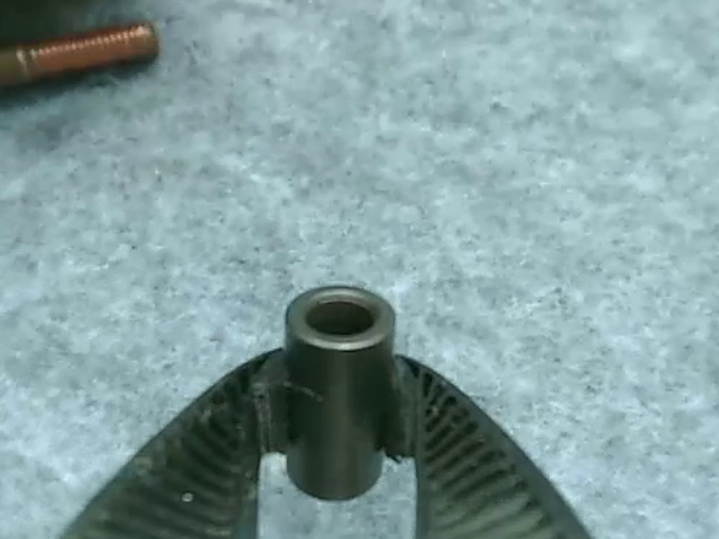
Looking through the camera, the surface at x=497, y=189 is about 154 mm away.
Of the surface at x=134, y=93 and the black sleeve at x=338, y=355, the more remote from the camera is the surface at x=134, y=93.
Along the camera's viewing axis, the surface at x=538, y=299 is 154 mm out.
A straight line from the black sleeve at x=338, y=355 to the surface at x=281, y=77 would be 81 mm long.
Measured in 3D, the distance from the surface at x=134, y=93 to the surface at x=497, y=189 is 91 mm.
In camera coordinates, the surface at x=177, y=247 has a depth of 159 mm.
